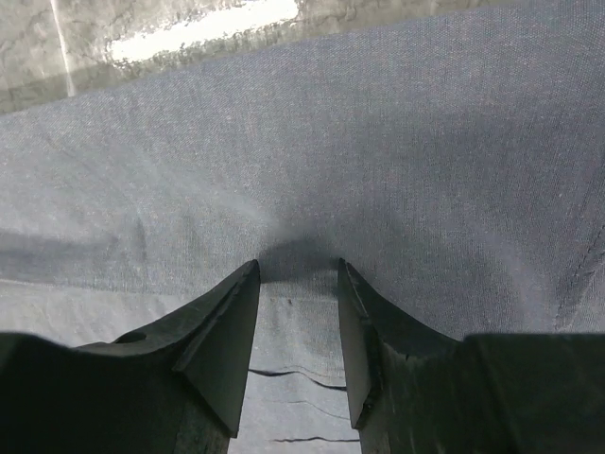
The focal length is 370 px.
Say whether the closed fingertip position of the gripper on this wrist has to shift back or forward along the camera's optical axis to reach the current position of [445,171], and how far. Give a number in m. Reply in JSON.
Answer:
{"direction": "back", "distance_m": 0.028}

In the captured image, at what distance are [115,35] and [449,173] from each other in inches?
4.79

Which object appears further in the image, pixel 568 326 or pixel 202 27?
pixel 568 326

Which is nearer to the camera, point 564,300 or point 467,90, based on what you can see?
point 467,90

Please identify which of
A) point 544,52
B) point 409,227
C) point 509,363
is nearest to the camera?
point 509,363

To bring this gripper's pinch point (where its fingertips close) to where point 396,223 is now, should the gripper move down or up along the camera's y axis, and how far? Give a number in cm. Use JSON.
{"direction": "up", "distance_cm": 1.9}

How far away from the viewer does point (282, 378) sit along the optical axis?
0.194 meters

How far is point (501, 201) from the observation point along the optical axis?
0.122 meters

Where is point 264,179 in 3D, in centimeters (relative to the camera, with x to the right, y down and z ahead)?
(-1.6, -1.6, 13.2)

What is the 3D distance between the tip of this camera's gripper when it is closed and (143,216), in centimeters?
6.9

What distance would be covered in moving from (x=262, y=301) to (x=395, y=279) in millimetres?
59

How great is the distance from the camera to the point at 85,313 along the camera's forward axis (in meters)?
0.195

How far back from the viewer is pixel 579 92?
10.4 centimetres

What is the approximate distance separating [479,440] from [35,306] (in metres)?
0.234

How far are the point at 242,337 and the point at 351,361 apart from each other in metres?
0.035

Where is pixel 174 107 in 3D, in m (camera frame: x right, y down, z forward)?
(-0.044, -0.038, 0.120)

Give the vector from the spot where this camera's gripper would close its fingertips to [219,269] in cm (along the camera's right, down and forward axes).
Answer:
(-3.3, 0.0, 0.9)

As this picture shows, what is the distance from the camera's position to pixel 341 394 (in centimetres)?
19.0

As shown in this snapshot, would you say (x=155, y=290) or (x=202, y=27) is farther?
(x=155, y=290)

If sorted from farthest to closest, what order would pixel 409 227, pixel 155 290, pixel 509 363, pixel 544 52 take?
1. pixel 155 290
2. pixel 409 227
3. pixel 544 52
4. pixel 509 363

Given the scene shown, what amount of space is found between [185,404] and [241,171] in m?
0.083

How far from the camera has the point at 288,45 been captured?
108 millimetres

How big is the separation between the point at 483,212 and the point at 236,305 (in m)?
0.086

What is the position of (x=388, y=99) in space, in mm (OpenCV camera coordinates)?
(24, -38, 114)

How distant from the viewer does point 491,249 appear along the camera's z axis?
13.1 centimetres

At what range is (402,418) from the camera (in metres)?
0.056

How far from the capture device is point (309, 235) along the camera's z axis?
14.3cm
